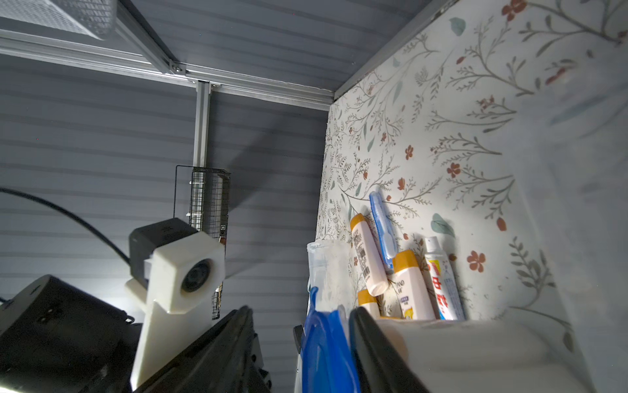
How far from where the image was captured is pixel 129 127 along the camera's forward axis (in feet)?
2.050

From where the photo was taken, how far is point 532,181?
0.155 metres

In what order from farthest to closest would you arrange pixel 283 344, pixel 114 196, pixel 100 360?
pixel 283 344, pixel 114 196, pixel 100 360

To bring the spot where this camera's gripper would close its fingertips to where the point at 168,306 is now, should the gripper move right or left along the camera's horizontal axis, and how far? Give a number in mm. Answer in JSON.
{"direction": "left", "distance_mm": 68}

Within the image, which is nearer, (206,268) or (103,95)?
(206,268)

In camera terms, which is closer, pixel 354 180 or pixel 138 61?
pixel 354 180

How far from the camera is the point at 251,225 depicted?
2.360 feet

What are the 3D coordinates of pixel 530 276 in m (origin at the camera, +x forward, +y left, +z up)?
(0.152, -0.157, -0.054)

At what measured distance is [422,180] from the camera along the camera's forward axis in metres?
0.260

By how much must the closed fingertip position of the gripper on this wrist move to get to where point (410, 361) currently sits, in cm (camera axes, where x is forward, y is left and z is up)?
(1.8, -5.4, -3.0)

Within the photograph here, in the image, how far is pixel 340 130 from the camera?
54.2cm

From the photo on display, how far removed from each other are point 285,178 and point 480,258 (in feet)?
1.915

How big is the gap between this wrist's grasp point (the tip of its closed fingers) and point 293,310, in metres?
0.764

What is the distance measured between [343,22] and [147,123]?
1.918 feet

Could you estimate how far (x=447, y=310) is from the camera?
196 millimetres

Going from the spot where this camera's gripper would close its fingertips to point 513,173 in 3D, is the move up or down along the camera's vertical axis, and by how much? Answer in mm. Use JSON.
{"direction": "up", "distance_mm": 64}

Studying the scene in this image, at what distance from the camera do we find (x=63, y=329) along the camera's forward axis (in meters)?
0.141

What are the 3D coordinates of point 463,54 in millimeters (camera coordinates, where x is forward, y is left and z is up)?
(216, -158, 127)

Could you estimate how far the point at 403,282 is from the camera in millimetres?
240

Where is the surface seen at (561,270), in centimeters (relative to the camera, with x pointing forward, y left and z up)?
(13.7, -16.0, -4.5)

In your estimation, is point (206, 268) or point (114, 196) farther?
point (114, 196)

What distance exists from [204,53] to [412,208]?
1.830 feet

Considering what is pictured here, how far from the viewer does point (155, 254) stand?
11.2 centimetres

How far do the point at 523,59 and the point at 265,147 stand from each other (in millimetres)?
609

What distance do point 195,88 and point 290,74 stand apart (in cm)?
28.2

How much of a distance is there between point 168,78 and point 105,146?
0.828 ft

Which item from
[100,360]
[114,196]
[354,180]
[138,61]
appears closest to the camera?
[100,360]
